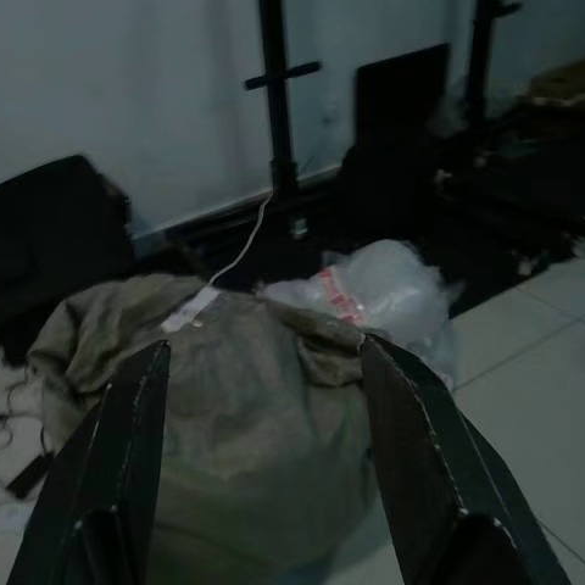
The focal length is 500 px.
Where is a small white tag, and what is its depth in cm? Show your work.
Position in the image: (188, 311)
Edges: (165, 332), (215, 289)
Span in pixels = √((215 - 165)² + (332 - 289)²) = 66 px
True span ≈ 10.3 cm
Distance = focal length × true span / span in pixels = 500 × 10.3 / 66 = 78.0 cm
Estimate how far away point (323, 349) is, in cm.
83.1
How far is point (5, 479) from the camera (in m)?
1.102
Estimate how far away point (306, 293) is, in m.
1.143
